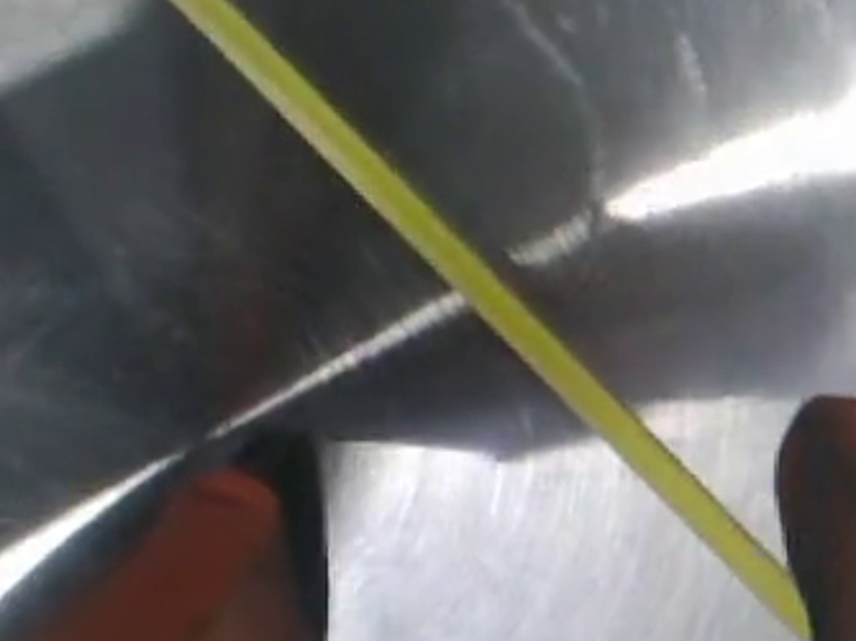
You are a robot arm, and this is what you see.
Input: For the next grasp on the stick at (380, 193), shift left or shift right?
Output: left
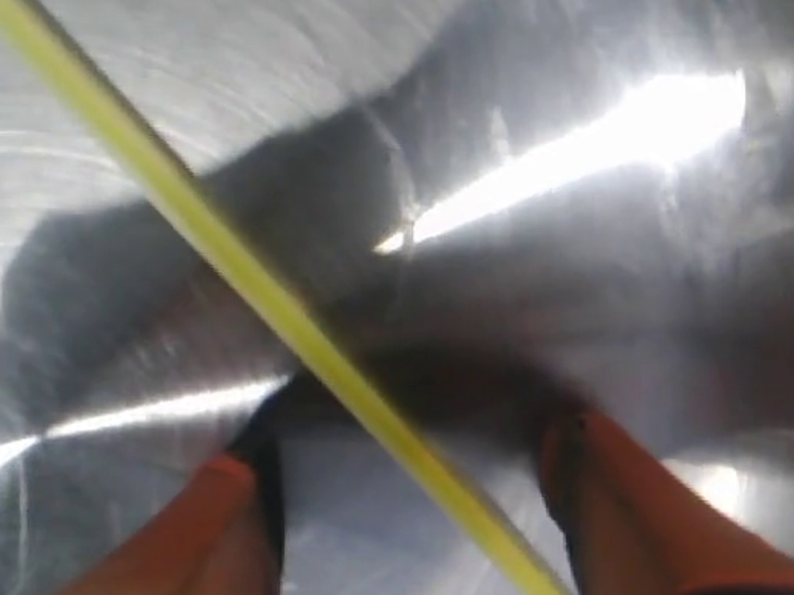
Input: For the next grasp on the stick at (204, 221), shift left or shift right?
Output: left
